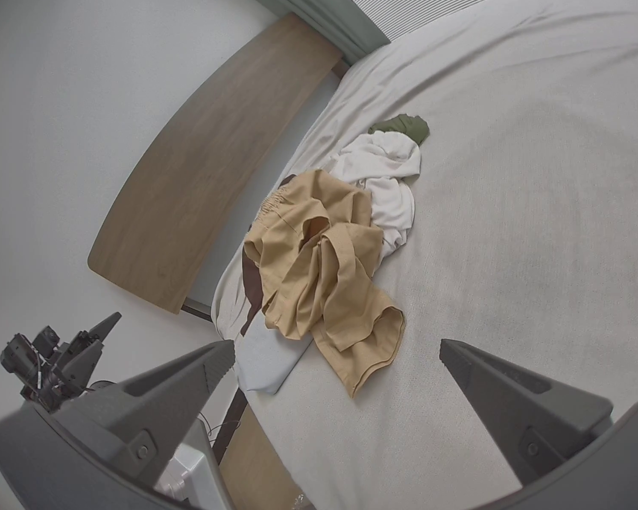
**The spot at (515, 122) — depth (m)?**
0.200 metres

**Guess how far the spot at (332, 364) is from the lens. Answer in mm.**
266 millimetres

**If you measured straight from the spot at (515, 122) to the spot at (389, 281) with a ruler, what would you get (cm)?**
28.7 centimetres

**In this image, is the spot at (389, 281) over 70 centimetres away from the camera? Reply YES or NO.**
NO

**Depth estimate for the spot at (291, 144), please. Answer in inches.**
37.2 inches

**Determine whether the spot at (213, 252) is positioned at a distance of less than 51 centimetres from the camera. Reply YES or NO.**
NO

